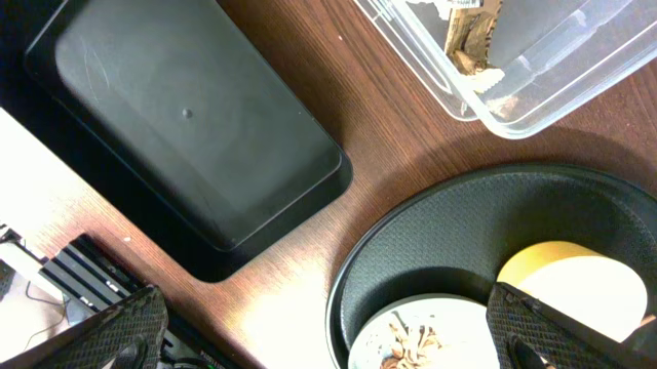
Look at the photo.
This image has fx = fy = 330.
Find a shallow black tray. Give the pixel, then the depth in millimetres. x=185, y=122, 300 mm
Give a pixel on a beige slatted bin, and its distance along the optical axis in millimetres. I can't see the beige slatted bin here.
